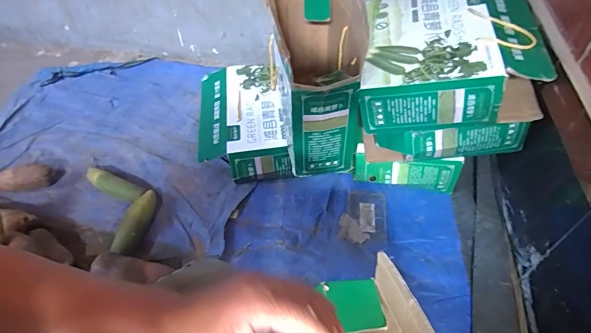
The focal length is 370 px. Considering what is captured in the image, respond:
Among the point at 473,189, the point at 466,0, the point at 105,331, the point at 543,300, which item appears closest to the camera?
the point at 105,331

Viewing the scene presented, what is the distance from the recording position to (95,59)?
1.347m

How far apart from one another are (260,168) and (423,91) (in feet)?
1.430

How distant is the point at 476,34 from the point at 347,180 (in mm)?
465

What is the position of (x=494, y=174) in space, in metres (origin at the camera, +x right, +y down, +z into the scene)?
(0.511, 0.020, 0.946)

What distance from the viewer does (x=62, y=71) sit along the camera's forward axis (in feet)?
4.238

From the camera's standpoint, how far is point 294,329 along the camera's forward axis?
9.34 inches

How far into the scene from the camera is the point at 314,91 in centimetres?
66.3

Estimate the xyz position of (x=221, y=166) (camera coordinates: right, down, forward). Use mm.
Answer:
(-209, -1, 1038)

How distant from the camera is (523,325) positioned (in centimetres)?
75.0

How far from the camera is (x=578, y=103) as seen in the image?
0.624 m

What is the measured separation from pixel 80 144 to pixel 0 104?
1.171ft

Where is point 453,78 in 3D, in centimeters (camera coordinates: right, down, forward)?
(29.4, -16.3, 68.6)

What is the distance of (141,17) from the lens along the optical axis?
1.276m

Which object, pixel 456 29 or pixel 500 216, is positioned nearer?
pixel 456 29

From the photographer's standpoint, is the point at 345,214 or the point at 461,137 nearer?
the point at 461,137

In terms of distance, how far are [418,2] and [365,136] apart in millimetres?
335

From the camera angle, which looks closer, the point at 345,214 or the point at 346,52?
the point at 346,52

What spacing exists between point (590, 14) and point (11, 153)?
4.707 feet

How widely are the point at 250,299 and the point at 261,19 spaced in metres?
1.130

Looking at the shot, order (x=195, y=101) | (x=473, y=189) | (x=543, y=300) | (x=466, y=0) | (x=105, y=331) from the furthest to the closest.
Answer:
(x=195, y=101) > (x=473, y=189) > (x=466, y=0) > (x=543, y=300) > (x=105, y=331)

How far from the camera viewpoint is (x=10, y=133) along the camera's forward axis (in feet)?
3.606

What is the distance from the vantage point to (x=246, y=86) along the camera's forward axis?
1073mm
